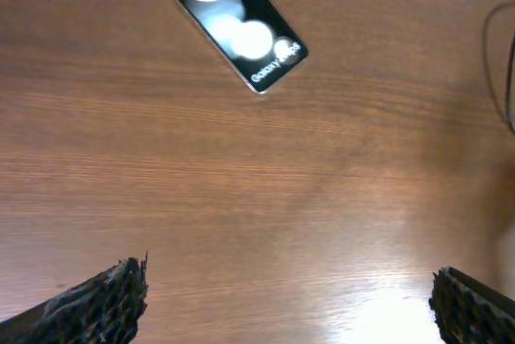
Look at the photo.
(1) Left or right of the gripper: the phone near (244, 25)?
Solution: left
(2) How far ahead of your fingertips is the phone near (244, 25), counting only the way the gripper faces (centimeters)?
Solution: 24.3
